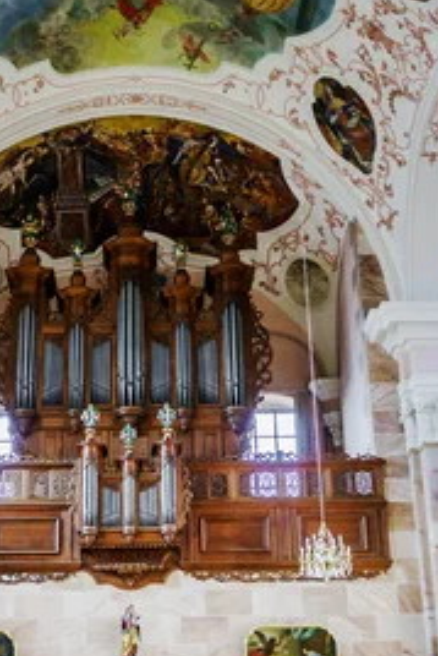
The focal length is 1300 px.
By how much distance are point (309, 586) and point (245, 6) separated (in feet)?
24.6

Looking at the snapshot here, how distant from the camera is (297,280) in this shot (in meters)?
21.2

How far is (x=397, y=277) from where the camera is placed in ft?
56.3

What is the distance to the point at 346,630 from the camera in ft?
56.3

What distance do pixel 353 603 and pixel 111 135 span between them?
297 inches

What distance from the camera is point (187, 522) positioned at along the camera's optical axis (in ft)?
57.3

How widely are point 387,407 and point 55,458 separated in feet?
15.3

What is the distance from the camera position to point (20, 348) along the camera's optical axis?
62.5 ft

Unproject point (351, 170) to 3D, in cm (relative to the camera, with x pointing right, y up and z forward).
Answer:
(176, 211, 1745)

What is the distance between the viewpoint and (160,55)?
688 inches

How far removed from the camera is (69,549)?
56.8 ft

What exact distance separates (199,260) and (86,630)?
6.64m

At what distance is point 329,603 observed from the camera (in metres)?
17.3

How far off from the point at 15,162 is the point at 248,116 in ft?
12.8

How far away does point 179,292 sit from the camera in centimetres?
1941

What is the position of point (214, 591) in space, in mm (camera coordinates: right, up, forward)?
(-75, -3425, 17293)

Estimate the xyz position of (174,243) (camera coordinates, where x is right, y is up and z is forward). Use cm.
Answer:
(-71, 135, 2083)

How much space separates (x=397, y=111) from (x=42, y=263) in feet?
23.3
